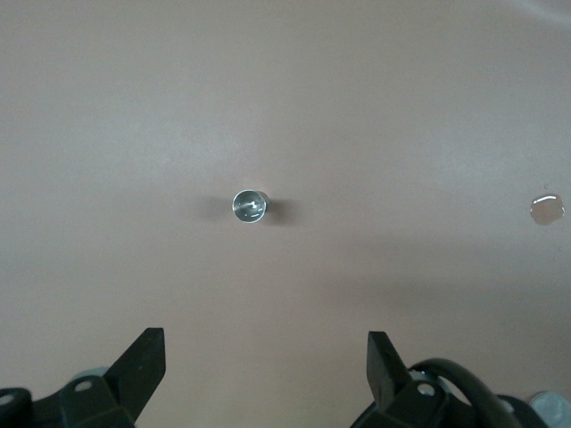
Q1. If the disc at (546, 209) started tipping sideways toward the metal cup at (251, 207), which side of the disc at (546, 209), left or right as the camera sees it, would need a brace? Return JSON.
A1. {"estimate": "left"}

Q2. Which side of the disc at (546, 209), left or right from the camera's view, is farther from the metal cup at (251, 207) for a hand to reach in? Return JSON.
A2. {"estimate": "right"}

